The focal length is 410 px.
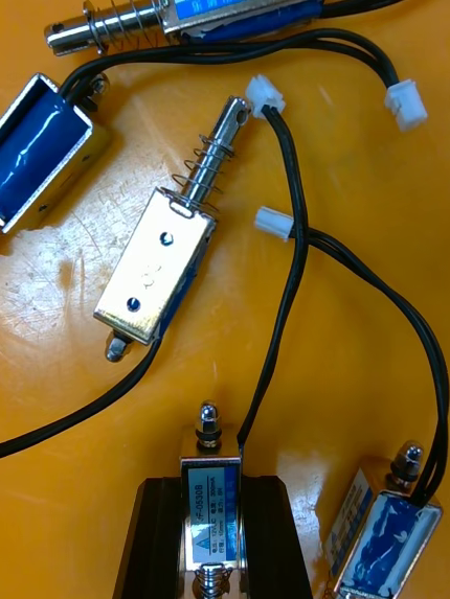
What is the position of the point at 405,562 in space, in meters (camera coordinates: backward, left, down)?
(-0.094, -0.041, 0.060)

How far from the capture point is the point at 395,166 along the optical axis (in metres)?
0.089

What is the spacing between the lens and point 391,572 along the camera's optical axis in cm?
9.5

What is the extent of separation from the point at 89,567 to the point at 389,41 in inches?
5.97

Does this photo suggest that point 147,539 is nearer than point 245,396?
Yes

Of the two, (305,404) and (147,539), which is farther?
(305,404)

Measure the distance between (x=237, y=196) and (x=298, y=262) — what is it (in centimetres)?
2.0

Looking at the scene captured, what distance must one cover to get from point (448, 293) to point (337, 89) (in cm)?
5.1

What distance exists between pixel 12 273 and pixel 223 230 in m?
0.053

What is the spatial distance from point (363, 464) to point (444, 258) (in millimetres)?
53

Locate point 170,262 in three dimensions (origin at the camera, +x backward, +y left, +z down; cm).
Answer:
(-8.0, 1.1, -0.7)

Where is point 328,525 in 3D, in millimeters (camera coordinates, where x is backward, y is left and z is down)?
(-108, -27, 59)

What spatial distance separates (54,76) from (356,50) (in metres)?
0.064

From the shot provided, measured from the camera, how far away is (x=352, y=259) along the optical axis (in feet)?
0.294

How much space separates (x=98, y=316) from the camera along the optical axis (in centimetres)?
8.3

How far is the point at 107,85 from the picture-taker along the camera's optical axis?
0.084 meters

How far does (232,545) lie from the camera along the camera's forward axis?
95mm

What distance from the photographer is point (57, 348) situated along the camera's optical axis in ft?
0.336

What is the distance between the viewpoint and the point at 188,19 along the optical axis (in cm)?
7.2

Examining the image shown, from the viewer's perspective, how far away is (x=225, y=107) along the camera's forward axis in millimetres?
81
